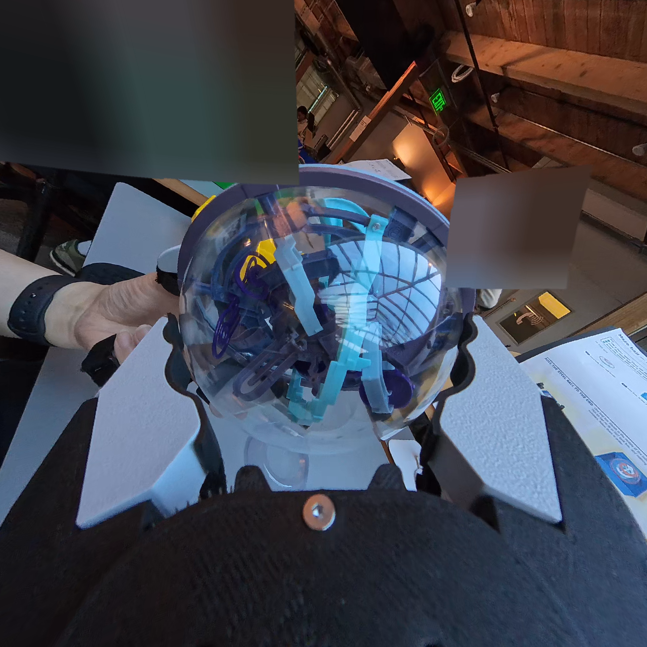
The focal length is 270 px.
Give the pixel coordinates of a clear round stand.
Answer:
[276, 465]

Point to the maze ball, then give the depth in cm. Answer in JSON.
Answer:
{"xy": [315, 315], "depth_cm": 11.4}

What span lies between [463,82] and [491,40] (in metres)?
1.167

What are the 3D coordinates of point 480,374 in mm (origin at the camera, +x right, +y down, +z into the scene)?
(50, 16, 86)

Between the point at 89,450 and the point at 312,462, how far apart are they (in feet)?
1.414

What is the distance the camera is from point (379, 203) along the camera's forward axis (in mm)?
113

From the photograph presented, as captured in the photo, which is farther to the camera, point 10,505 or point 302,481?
point 302,481

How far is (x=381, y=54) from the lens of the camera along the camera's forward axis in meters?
4.246

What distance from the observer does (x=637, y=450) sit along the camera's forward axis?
1.401ft

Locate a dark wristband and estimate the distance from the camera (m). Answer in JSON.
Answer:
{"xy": [32, 309], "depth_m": 0.214}

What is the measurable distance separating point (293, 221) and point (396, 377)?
3.21 inches

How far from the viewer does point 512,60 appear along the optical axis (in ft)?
10.962

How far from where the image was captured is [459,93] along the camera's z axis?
15.977ft

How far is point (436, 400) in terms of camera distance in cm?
52.1

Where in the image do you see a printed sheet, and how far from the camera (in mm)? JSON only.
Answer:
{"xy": [595, 392], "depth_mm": 487}

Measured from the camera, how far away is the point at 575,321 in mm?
3787

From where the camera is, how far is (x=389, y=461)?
59.7 cm

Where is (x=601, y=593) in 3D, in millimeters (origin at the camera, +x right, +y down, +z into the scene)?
(45, 44, 44)

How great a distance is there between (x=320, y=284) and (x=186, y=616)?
96mm

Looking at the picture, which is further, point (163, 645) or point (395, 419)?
point (395, 419)
